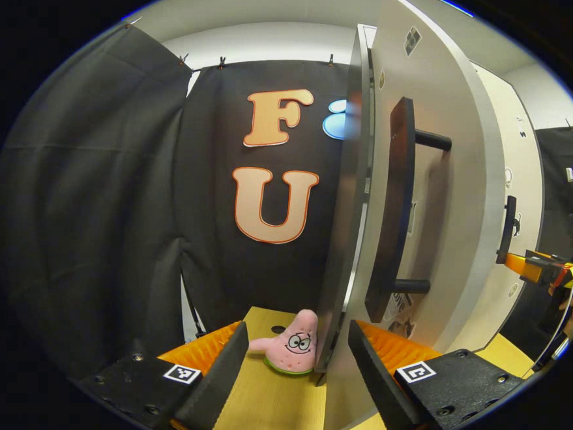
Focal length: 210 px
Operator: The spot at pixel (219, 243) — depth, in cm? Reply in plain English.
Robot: The camera is separated from the spot at pixel (219, 243) by 83.6 centimeters.
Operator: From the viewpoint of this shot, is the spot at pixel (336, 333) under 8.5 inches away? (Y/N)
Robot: N
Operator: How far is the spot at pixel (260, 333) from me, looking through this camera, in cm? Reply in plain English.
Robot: From the lens, the spot at pixel (260, 333) is about 66.6 centimeters away.
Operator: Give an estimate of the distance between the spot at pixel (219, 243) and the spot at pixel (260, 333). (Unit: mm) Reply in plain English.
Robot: Taking depth into account, the spot at pixel (219, 243) and the spot at pixel (260, 333) are 445 millimeters apart.
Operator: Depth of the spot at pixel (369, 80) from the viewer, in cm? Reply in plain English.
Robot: From where the picture was taken, the spot at pixel (369, 80) is about 28.8 centimeters away.
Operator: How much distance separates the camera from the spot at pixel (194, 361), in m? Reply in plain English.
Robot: The camera is separated from the spot at pixel (194, 361) by 0.077 meters.
